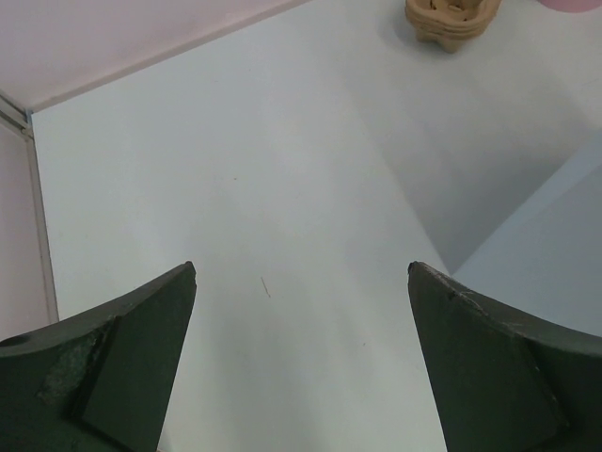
Input: Find out if point (x=204, y=274) is farther than 0.7 m from the camera
Output: no
Input: Find out if point (x=298, y=359) is farther than 0.24 m from the camera
Output: yes
Input: Find out if point (x=372, y=361) is farther than 0.76 m from the camera
Output: no
Input: Find out if point (x=245, y=71) is farther than 1 m from the camera
Output: no
Input: Find out if point (x=308, y=16) is farther than 1 m from the camera
Output: no
Input: Find out if point (x=346, y=330) is farther than 0.6 m from the camera
Output: no
Input: Can you measure point (x=245, y=71) to point (x=298, y=359), in meters? Answer in a sentence.
Output: The estimated distance from point (x=298, y=359) to point (x=245, y=71) is 0.396 m.
Input: For this image, determine the depth of point (x=149, y=293). Report lengths in meters. Answer in a sentence.
Output: The distance from the camera to point (x=149, y=293) is 0.110 m.
